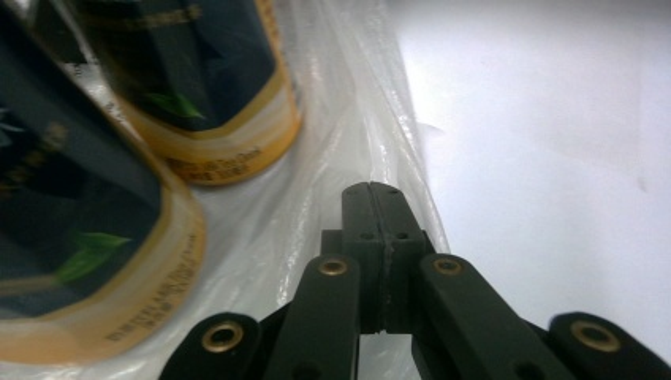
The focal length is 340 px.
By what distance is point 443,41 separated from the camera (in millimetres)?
173

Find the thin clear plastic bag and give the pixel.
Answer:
(372,125)

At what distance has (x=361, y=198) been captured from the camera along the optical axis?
97 millimetres

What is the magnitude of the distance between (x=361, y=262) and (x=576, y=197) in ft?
0.32

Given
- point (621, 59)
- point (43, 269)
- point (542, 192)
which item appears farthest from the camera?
point (621, 59)

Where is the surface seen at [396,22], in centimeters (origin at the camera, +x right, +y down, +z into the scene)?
(3.3, -8.9, 18.1)

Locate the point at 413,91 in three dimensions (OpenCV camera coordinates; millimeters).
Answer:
(36, -44, 153)

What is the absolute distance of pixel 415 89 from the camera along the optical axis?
0.15 metres

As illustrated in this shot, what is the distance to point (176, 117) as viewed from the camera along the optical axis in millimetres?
98

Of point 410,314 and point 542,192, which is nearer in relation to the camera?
point 410,314

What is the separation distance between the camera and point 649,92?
0.15 m

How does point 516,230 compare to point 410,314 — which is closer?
point 410,314

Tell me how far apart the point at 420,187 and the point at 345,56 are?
84 millimetres

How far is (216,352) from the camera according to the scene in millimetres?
53

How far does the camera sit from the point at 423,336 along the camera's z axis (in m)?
0.07

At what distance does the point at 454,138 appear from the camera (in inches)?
5.53

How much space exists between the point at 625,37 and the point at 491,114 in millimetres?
94

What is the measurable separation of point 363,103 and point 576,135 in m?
0.09
